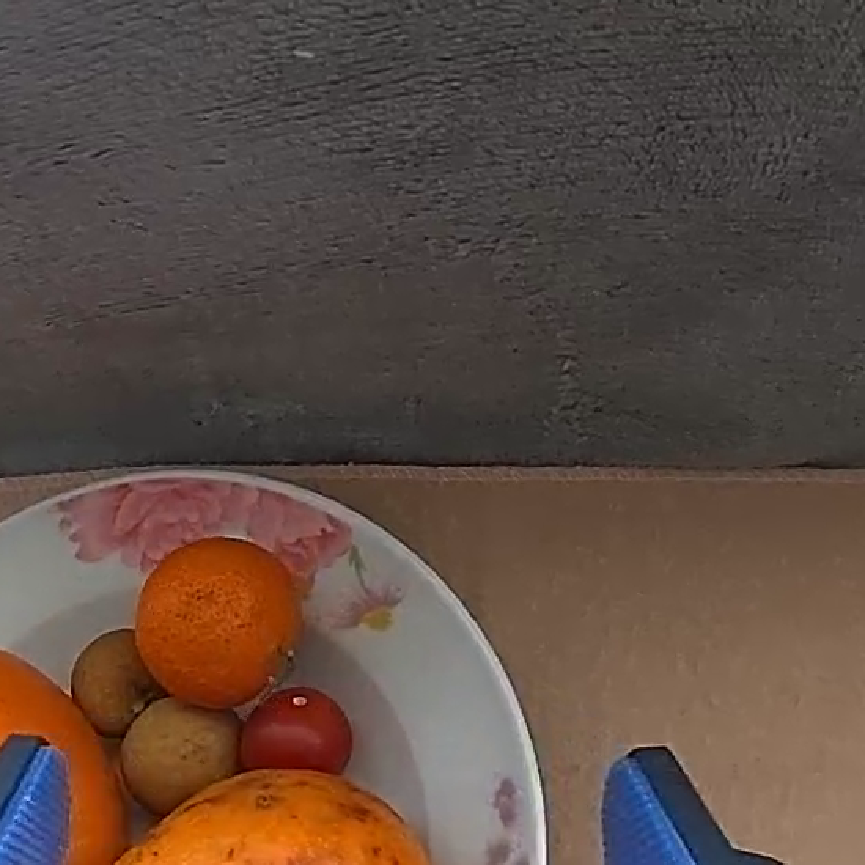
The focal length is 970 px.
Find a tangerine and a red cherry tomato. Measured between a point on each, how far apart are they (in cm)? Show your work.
Tangerine: at (222, 618), depth ≈ 19.8 cm
Red cherry tomato: at (301, 733), depth ≈ 20.1 cm
Gap across the image ≈ 3.0 cm
Depth gap = 20.1 − 19.8 = 0.3 cm
Straight-line distance = √(gap across the image² + depth gap²) = √(3.0² + 0.3²) = 3.0 cm
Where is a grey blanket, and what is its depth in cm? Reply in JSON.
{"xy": [633, 44], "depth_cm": 11.7}
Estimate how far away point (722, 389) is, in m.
0.187
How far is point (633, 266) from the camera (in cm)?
15.9
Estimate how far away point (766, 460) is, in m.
0.209
